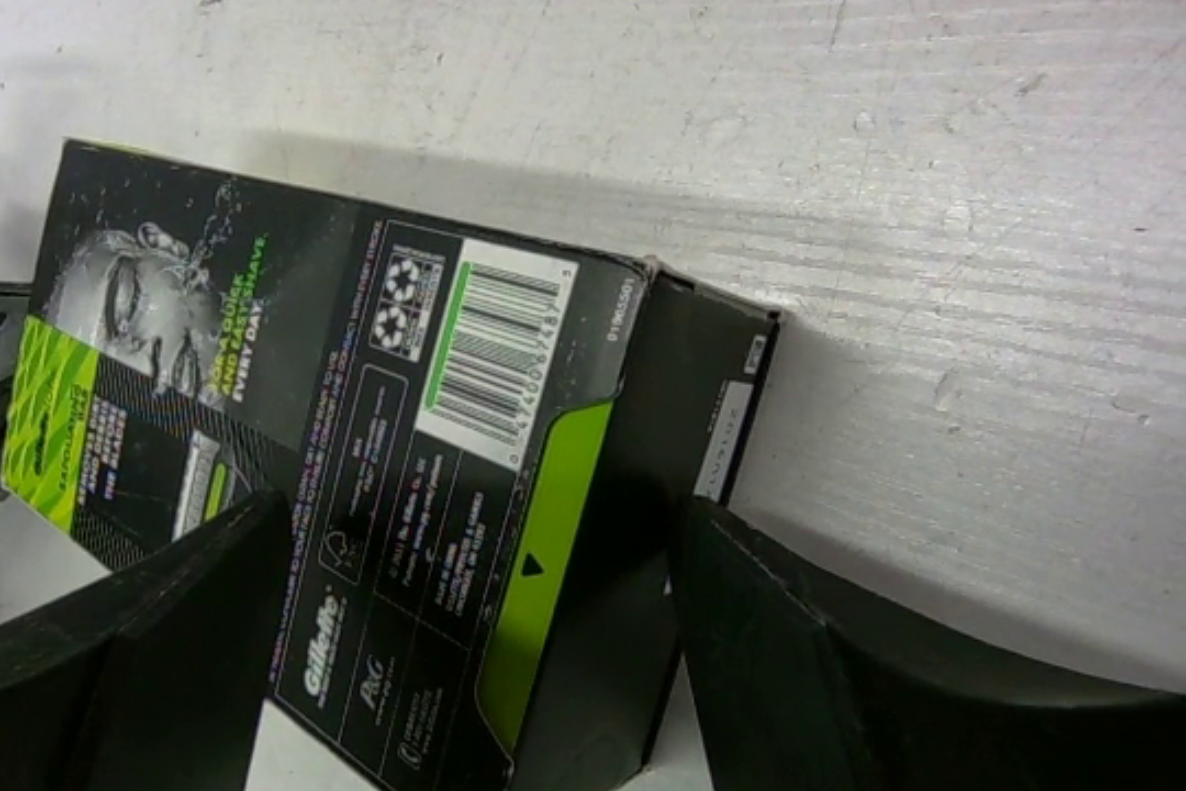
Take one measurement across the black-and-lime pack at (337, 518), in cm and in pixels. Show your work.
Actual size ≈ 9.1 cm
Edges: (281, 705), (428, 217)
Size in the image = √((428 − 281)² + (705 − 217)²) = 510 px
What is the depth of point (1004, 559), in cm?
13.7
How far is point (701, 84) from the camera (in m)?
0.174
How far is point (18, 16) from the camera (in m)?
0.376
